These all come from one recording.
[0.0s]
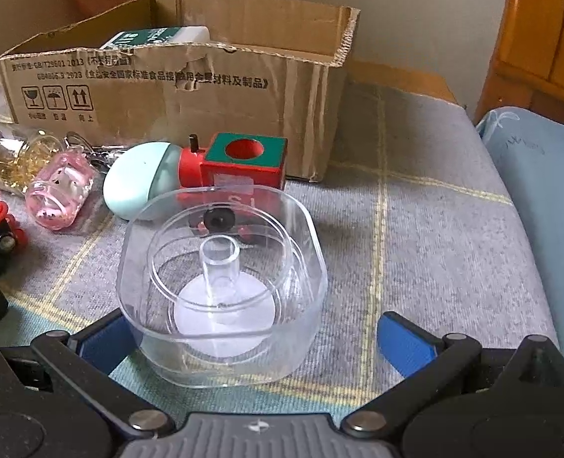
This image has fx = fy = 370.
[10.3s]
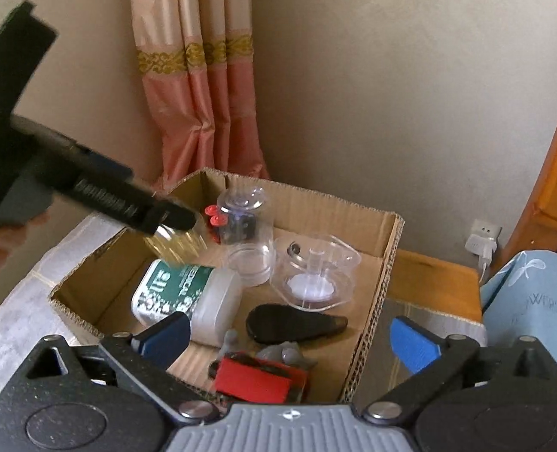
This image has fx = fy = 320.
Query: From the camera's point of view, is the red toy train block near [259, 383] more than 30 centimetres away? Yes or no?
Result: No.
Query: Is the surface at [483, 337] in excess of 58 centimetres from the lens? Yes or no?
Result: No.
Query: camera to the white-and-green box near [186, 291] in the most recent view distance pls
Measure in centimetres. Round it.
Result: 25 centimetres.
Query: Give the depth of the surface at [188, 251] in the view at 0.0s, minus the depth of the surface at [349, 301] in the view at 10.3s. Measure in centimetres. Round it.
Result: -15 centimetres.
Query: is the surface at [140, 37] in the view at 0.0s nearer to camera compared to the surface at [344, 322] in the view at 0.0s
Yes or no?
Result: No.
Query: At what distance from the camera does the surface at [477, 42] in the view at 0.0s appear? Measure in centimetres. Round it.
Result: 71 centimetres.
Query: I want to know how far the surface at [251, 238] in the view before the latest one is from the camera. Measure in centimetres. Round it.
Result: 15 centimetres.
